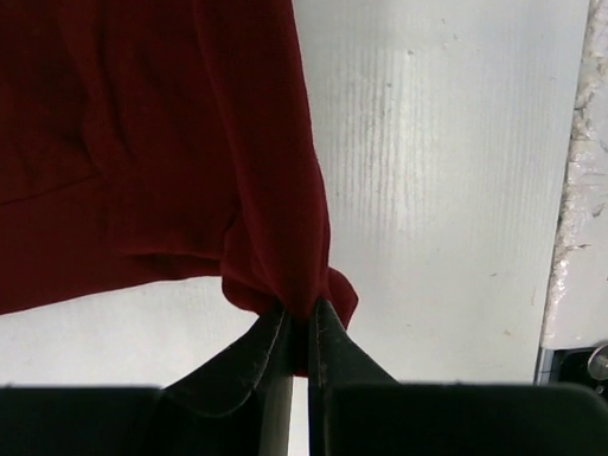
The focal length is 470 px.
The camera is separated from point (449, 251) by 29.7 centimetres.
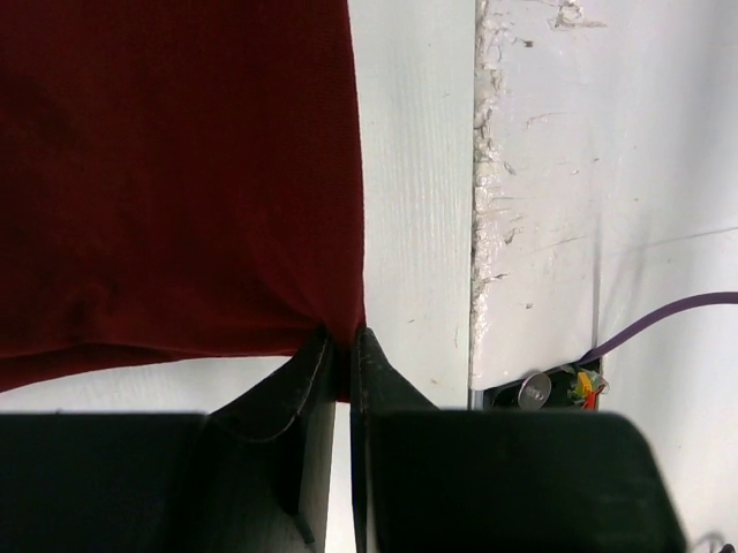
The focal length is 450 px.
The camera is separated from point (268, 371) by 23.7 centimetres.
